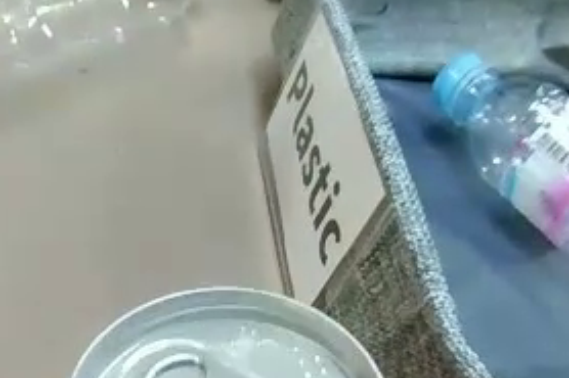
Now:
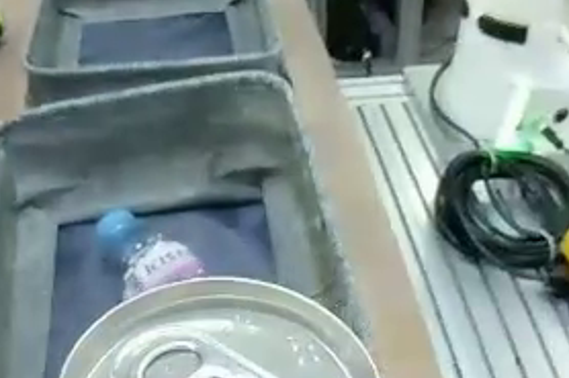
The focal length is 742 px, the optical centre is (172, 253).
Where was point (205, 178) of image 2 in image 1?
[536, 47]
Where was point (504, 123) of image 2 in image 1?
out of view
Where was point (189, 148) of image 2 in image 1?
[518, 3]
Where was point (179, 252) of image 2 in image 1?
out of view
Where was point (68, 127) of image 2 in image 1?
out of view
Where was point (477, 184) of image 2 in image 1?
out of view
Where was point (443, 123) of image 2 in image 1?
out of view
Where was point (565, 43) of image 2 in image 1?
out of view
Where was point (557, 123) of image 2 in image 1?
out of view
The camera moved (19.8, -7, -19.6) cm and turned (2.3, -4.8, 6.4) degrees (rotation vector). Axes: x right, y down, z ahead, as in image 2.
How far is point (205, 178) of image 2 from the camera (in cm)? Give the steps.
Same point in image 1: (536, 47)
Lens distortion: too large to triangulate
Estimated depth ≈ 56.5 cm
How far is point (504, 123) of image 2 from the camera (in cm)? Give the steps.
Same point in image 1: out of view, so can't triangulate
Estimated depth ≈ 75.6 cm
